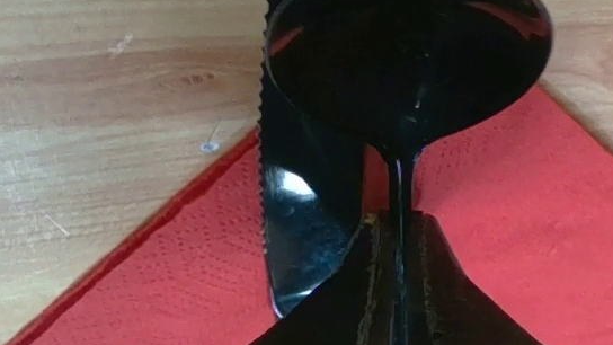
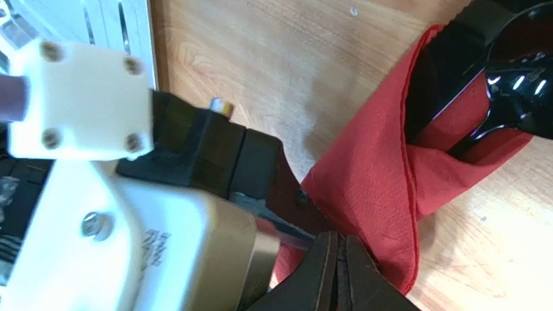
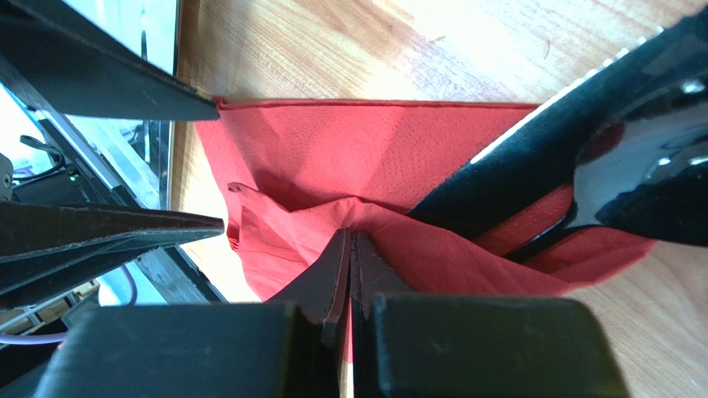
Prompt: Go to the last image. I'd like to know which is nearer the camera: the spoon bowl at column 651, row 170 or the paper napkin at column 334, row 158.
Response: the spoon bowl

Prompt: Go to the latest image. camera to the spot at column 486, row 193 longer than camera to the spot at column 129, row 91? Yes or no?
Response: no

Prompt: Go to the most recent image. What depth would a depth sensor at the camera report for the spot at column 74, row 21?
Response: 0.124 m

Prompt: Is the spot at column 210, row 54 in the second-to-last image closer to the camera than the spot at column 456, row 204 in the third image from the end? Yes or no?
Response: no

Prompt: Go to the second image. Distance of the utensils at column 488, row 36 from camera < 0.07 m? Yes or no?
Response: no

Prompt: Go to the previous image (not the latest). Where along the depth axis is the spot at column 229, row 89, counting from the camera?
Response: 0.258 m

